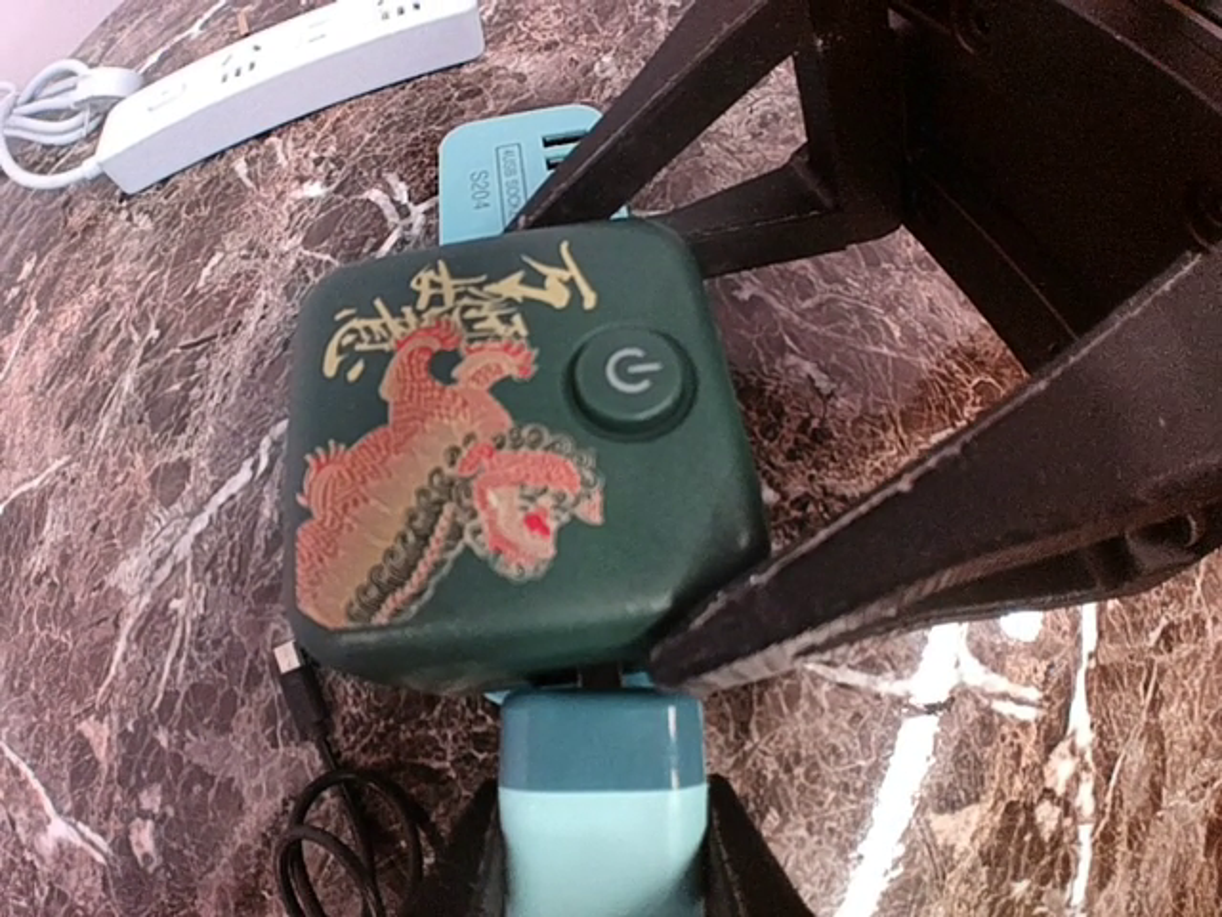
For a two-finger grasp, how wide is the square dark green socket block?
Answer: Probably around 5.2 centimeters.
